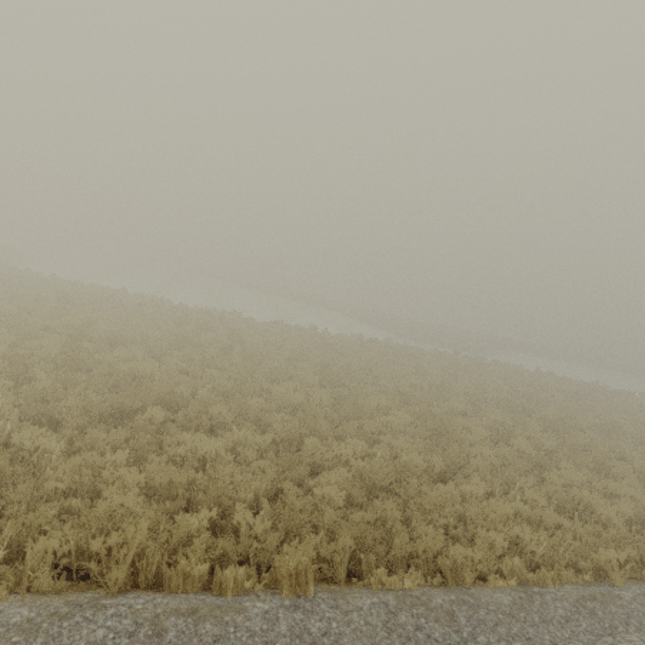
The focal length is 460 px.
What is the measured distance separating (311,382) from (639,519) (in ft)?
30.7

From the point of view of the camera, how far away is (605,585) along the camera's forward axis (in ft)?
19.8

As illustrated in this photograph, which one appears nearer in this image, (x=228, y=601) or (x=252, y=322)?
(x=228, y=601)

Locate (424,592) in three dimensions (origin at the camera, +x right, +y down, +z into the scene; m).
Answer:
(1.20, 3.20, 5.09)

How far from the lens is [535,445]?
41.7ft

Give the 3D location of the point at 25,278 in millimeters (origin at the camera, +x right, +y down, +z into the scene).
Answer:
(-15443, -2156, 25100)

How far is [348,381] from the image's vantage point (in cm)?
1590

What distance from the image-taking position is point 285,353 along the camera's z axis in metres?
19.8

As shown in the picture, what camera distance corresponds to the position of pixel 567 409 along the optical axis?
17.7 metres

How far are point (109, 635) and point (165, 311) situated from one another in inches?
841

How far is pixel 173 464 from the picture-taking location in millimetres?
7530

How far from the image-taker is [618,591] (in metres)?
5.75

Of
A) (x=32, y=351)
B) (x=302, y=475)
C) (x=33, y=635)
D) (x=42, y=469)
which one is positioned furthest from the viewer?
(x=32, y=351)

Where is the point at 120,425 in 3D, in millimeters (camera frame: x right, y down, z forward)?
(-4039, 2122, 9327)

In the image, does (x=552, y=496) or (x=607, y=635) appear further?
(x=552, y=496)

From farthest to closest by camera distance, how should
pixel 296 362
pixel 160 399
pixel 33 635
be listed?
pixel 296 362 → pixel 160 399 → pixel 33 635

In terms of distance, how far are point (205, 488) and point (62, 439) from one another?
8.99ft

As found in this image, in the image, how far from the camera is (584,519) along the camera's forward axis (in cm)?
863

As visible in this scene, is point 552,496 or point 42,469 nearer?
point 42,469

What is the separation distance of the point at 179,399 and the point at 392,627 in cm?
702

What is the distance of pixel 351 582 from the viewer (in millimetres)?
5690
